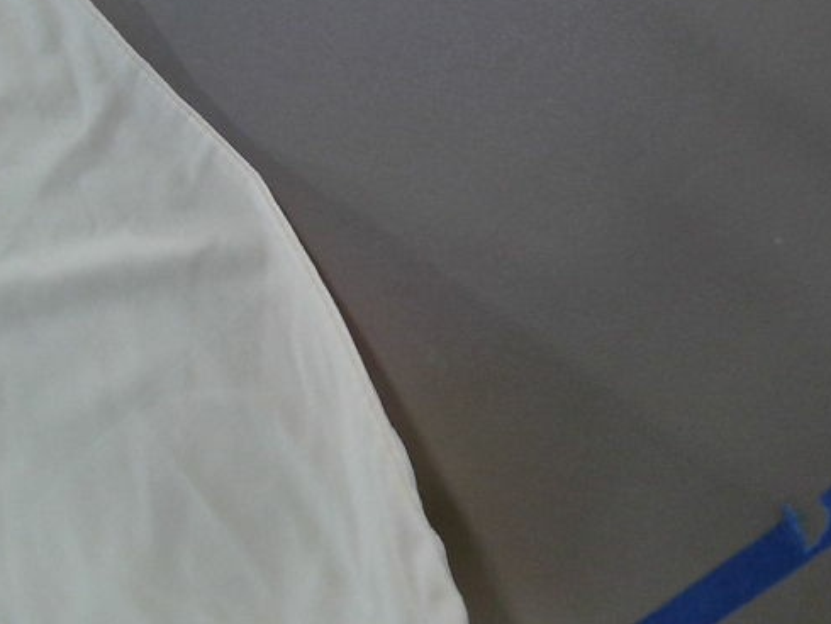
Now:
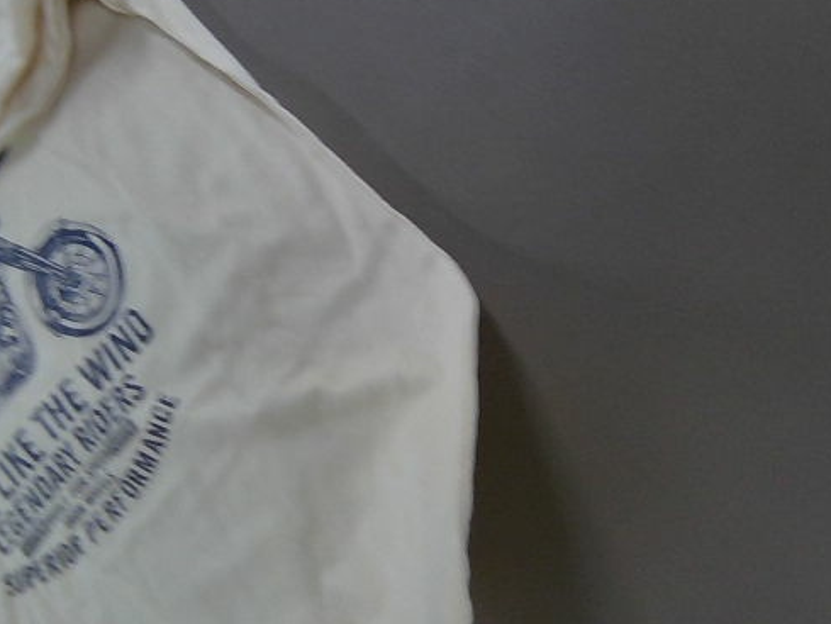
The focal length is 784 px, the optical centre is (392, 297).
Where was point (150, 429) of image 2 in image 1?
out of view
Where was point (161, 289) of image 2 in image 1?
out of view
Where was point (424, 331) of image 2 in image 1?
[155, 209]
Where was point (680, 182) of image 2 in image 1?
[474, 21]
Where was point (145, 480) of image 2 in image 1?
out of view
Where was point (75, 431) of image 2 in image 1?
out of view
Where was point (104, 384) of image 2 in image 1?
out of view
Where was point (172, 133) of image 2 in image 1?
out of view
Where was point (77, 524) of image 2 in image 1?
out of view
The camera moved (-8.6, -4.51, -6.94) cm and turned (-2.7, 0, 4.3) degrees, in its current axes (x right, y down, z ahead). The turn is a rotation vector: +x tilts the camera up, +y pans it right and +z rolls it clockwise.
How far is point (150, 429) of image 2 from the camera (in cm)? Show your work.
In image 1: out of view, so can't triangulate
Depth ≈ 33.5 cm
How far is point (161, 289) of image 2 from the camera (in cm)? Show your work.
In image 1: out of view, so can't triangulate
Depth ≈ 34.1 cm
